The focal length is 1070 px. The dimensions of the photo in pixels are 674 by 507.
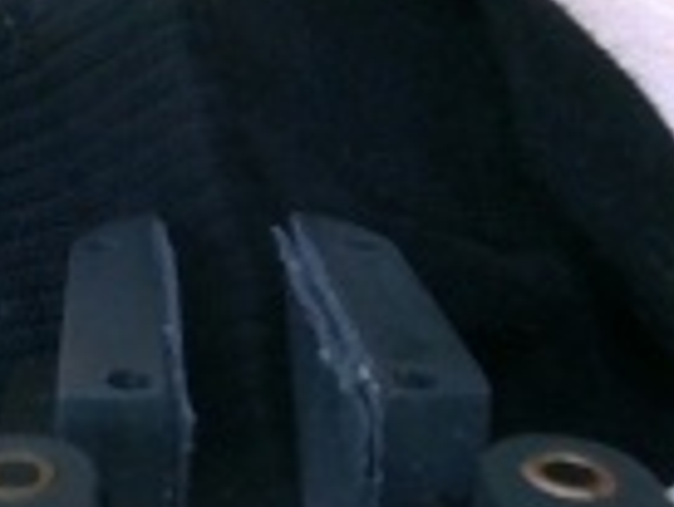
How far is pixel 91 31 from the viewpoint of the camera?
0.362 ft

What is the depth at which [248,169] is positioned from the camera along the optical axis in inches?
3.84

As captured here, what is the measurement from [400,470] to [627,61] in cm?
6.7

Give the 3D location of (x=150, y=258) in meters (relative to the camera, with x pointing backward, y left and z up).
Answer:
(-0.090, 0.016, 0.000)

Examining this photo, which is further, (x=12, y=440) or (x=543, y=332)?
(x=543, y=332)

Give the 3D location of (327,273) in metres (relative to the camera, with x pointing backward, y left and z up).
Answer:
(-0.085, 0.001, -0.002)

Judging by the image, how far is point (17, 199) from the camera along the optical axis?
104 millimetres

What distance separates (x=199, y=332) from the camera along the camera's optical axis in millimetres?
92

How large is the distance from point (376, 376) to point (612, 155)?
36 millimetres

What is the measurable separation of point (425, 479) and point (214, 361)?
0.025 m

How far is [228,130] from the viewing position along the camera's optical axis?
9.8 centimetres

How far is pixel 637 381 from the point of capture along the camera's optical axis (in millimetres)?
91

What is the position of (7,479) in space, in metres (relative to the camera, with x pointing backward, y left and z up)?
(-0.066, 0.021, -0.015)

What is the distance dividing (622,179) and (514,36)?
1.6cm

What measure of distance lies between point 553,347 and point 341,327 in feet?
0.067

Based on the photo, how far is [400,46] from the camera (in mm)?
102

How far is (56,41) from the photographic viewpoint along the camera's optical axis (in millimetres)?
112

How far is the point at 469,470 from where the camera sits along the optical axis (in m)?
0.072

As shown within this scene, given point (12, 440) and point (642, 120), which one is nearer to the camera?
point (12, 440)

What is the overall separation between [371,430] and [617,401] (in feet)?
0.089
